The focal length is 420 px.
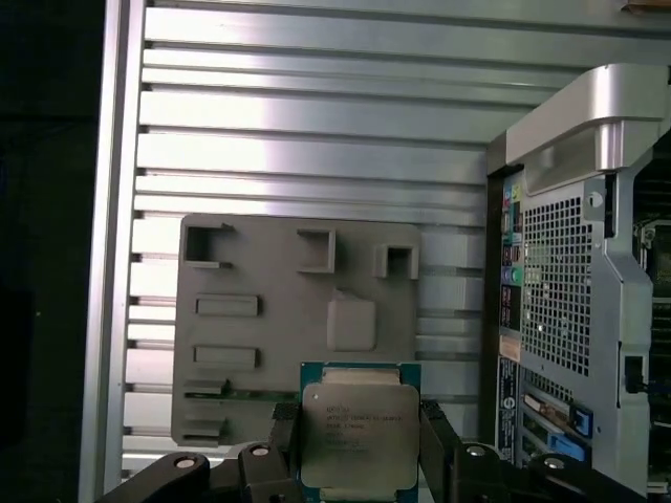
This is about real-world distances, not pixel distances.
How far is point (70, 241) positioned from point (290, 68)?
109.5 cm

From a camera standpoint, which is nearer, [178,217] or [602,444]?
[602,444]

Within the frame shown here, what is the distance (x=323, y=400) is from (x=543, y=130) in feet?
0.781

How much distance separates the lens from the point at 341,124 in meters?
0.389

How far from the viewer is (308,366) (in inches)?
6.10

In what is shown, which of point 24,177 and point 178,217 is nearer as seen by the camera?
point 178,217

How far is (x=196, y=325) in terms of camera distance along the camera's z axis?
1.228ft

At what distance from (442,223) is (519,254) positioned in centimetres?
7.7

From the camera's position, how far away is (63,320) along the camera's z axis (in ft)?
3.919

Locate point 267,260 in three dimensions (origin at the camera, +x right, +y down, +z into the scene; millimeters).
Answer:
(-59, 4, 378)

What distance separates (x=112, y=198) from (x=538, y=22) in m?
0.436

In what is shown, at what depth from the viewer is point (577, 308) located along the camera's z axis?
0.262 meters

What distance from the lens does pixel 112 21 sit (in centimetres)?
38.5

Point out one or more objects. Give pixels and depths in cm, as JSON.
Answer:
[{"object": "cpu", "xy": [358, 434], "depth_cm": 14.9}]

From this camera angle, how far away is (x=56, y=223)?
1.199 m

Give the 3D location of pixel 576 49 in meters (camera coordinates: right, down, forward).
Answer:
(0.233, -0.198, 0.395)

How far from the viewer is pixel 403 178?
0.390 meters

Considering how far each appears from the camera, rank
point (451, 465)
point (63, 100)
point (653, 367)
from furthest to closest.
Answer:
point (63, 100) → point (653, 367) → point (451, 465)
